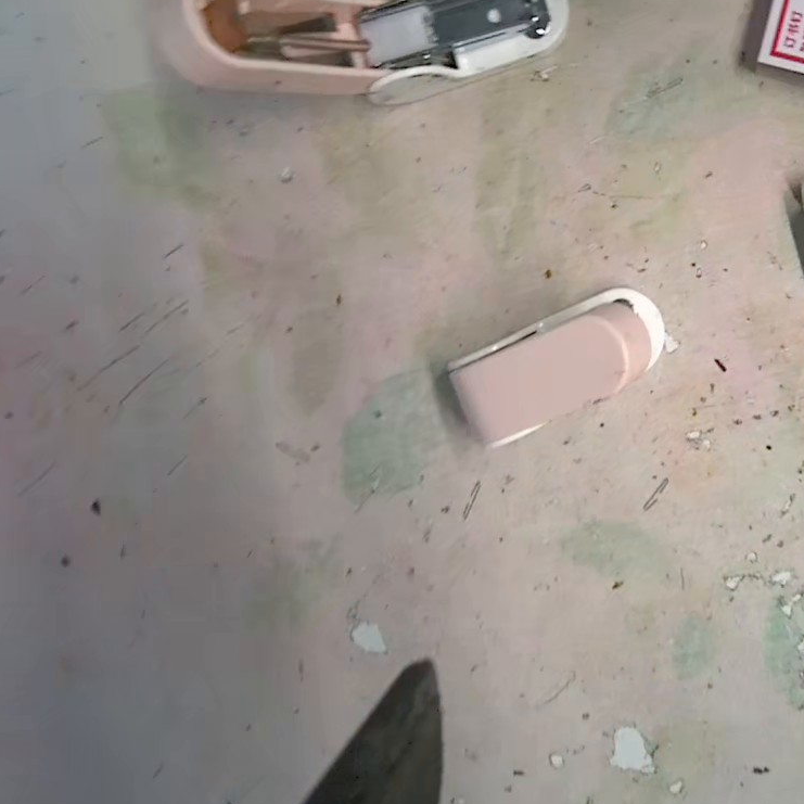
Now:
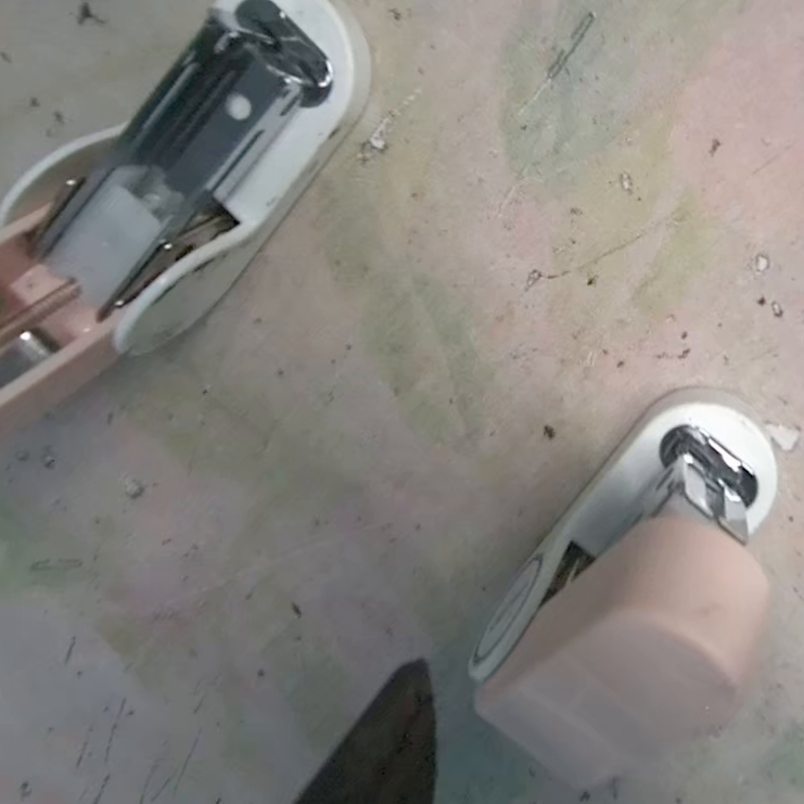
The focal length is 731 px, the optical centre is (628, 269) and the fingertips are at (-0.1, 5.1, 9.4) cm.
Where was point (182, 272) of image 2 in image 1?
[425, 72]
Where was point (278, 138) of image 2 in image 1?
[503, 41]
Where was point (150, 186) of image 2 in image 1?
[429, 23]
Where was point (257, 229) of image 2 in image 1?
[463, 77]
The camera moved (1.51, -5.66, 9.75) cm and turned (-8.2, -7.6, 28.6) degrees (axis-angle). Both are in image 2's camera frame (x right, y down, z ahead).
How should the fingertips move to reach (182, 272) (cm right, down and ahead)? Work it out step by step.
In image 1: (425, 72)
Lens distortion: small
Without the rotation = (425, 72) rotated by (8.2, 7.6, -28.6) degrees = (422, 69)
Disparity in x = 422 − 182 = 240 px
Pixels from centre = 422 − 628 = -206 px
Depth = (focal length × move right − pixels from centre × move ahead) / disparity = (731 × 1.51 − (-206) × 9.75) / 240 = (1103.81 − (-2008.5)) / 240 = 3112.31 / 240 = 13.0 cm
Right of the camera = (x − centre x) × depth / focal length = (182 − 628) × 13.0 / 731 = -7.9 cm
Down from the camera = (y − centre y) × depth / focal length = (272 − 269) × 13.0 / 731 = 0.1 cm
Offset = (right, down, depth) − fingertips = (-7.9, 0.1, 13.0) − (-0.1, 5.1, 9.4) = (-7.8, -5.0, 3.6) cm
Between the fingers? no
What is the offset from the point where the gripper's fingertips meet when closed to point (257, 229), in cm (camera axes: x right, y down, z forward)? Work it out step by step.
In image 1: (463, 77)
Lens distortion: small
Without the rotation = (463, 77) rotated by (8.2, 7.6, -28.6) degrees = (457, 54)
Disparity in x = 457 − 257 = 200 px
Pixels from centre = 457 − 628 = -171 px
Depth = (focal length × move right − pixels from centre × move ahead) / disparity = (731 × 1.51 − (-171) × 9.75) / 200 = (1103.81 − (-1667.25)) / 200 = 2771.06 / 200 = 13.9 cm
Right of the camera = (x − centre x) × depth / focal length = (257 − 628) × 13.9 / 731 = -7.1 cm
Down from the camera = (y − centre y) × depth / focal length = (229 − 269) × 13.9 / 731 = -0.8 cm
Offset = (right, down, depth) − fingertips = (-7.1, -0.8, 13.9) − (-0.1, 5.1, 9.4) = (-7.0, -5.9, 4.5) cm
Between the fingers? no
